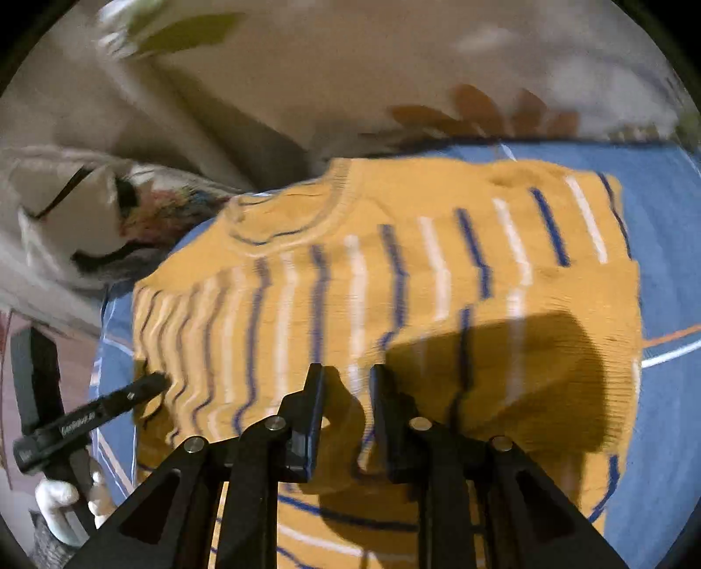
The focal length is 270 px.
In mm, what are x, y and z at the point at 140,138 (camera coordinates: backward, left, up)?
(-199, 234, 187)

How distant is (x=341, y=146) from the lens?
0.201m

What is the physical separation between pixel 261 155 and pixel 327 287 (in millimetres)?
186

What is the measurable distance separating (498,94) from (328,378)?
0.196 m

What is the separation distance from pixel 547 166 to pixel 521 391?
124mm

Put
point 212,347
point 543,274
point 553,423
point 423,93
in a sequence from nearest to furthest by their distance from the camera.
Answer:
point 553,423
point 543,274
point 423,93
point 212,347

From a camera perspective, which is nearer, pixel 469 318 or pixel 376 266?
pixel 469 318

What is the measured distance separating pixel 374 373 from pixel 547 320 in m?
0.077

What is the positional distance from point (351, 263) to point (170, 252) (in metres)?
0.302

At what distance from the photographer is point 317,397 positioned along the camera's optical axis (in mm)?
97

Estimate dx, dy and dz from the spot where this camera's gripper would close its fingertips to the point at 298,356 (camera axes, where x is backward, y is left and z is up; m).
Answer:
(-0.010, 0.026, 0.008)

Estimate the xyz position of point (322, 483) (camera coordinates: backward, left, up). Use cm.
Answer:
(-11.1, 1.1, -9.0)

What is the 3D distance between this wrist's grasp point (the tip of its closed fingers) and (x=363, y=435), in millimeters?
31

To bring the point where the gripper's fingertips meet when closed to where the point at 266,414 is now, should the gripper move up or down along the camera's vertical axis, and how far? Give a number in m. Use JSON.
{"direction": "down", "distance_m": 0.026}

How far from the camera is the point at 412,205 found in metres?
0.144

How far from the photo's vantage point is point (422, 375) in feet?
0.364

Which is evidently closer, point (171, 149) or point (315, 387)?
point (315, 387)

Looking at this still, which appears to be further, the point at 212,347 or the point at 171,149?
the point at 171,149

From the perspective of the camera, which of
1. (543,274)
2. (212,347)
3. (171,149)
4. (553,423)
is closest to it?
(553,423)

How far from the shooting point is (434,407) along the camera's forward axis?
10.4cm

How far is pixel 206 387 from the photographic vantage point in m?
0.169

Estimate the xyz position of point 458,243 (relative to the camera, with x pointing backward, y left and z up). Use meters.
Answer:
(-0.125, -0.057, 0.029)

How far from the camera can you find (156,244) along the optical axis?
0.984ft

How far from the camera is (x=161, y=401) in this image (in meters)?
0.194

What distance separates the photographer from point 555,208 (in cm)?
10.1

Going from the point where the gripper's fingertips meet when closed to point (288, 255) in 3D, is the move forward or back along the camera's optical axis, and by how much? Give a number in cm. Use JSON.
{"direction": "forward", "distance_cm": 4.1}

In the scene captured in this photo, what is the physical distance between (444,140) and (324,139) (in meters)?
0.096
